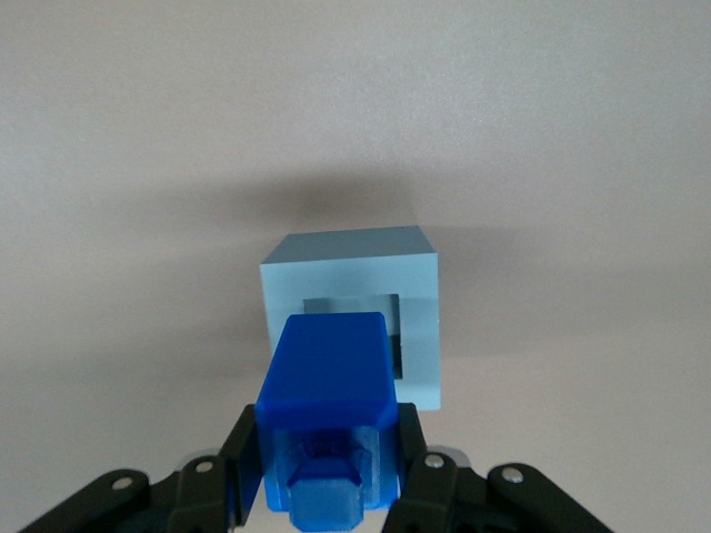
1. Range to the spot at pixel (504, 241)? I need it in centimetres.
roughly 29.6 cm
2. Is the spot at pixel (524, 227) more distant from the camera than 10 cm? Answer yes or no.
yes
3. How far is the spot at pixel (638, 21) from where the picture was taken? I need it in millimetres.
roughly 259 mm
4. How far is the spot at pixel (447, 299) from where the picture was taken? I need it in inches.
roughly 12.1 in
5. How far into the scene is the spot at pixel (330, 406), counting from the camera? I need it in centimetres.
roughly 13.5 cm
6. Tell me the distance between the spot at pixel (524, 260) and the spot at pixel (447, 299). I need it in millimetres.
roughly 60 mm
